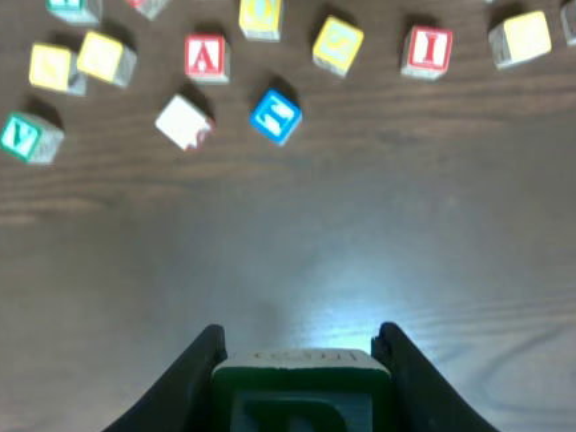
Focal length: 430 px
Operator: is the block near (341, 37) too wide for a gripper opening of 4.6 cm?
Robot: no
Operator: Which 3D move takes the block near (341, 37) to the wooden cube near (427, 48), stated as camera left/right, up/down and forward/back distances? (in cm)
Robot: 6.4 to the right / 0.8 down / 0.2 back
